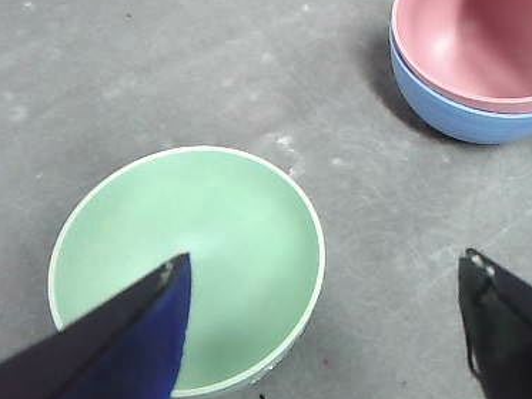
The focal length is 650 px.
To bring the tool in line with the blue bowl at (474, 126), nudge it right.
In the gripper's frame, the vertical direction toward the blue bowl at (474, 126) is down.
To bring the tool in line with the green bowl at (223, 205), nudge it left.
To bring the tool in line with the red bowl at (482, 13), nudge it right.
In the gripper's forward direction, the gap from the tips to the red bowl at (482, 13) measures 414mm.
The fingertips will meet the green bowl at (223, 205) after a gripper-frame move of 68mm left, 115mm down and 266mm forward.
